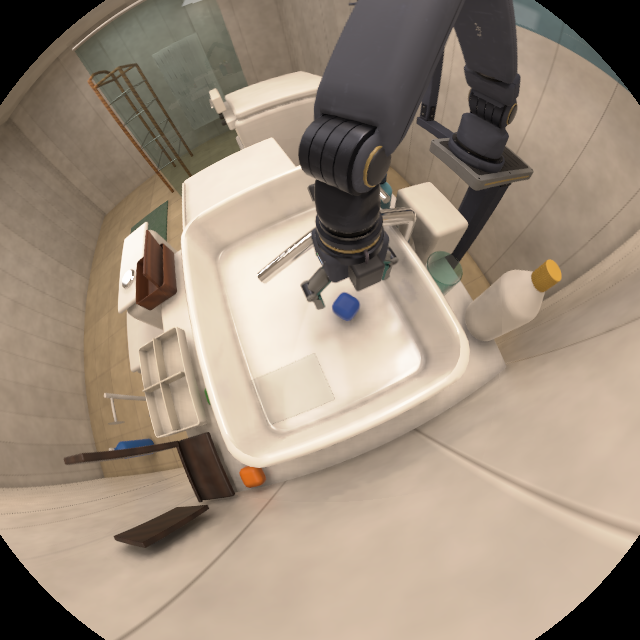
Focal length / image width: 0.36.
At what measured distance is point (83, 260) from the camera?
1.825 metres

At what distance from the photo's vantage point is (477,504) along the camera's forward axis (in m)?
0.092

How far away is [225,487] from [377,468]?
27.2 centimetres

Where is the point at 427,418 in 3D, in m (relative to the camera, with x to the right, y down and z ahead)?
(0.190, 0.174, 0.354)

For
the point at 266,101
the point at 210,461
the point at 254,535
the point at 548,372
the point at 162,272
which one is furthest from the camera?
the point at 266,101

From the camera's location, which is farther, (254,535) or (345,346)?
(345,346)

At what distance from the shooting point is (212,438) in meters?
0.391

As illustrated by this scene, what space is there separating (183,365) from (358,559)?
40.4 centimetres

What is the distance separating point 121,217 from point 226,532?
3675mm

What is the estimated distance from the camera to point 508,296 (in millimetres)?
253

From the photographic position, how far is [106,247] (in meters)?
2.001

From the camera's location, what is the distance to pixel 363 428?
25.1cm

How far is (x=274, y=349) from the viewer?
41.5cm

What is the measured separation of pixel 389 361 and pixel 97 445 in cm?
265.3

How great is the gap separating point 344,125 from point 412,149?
173.0cm

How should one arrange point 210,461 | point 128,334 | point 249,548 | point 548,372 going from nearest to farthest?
point 249,548
point 548,372
point 210,461
point 128,334

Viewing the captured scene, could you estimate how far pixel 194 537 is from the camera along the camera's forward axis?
16.2 centimetres

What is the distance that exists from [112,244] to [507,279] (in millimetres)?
3474

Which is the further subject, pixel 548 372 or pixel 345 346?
pixel 345 346

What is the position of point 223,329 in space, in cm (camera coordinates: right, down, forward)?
(-17.5, 1.7, 39.6)

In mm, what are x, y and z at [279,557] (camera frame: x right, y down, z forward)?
(-33, 191, 114)

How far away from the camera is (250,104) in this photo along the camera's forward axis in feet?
2.419

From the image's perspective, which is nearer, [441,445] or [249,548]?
[249,548]
